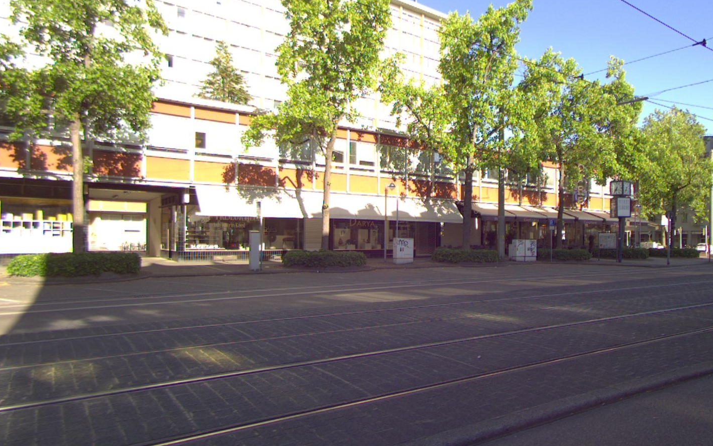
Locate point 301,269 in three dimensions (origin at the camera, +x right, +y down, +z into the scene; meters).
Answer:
(-2.44, 1.98, 21.99)

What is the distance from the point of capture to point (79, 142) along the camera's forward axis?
22.8m

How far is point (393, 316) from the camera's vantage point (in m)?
8.44

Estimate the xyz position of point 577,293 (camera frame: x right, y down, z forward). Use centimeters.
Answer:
(550, 168, 1187)

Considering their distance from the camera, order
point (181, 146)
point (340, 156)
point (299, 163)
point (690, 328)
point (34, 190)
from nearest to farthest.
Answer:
1. point (690, 328)
2. point (34, 190)
3. point (181, 146)
4. point (299, 163)
5. point (340, 156)

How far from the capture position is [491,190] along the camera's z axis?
36622mm

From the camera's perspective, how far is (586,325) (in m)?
7.50

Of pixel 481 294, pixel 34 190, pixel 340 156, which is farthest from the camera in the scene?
pixel 340 156

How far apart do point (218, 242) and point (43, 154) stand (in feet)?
32.1

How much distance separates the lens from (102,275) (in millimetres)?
17351

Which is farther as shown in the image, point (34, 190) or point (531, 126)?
point (531, 126)

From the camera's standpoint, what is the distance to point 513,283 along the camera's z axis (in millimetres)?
15407

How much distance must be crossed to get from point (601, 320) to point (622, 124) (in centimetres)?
3503

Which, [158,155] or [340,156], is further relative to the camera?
[340,156]

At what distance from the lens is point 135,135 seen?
816 inches

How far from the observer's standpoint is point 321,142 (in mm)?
24962

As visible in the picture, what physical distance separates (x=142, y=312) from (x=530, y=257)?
27.4 metres

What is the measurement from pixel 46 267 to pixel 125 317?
32.3ft

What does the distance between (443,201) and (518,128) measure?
6.95 meters

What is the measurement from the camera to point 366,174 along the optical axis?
3082 centimetres

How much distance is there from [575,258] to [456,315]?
26921 millimetres

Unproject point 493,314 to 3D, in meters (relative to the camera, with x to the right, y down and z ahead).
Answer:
(2.40, 1.55, 8.44)

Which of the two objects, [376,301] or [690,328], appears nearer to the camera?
[690,328]
